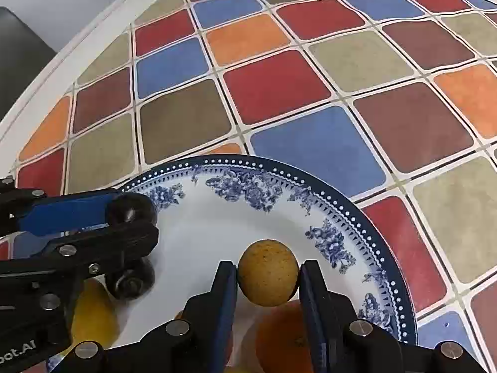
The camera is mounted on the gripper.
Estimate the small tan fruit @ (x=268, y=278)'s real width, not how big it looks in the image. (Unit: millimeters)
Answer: 23
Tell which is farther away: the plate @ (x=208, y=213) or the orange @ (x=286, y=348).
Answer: plate
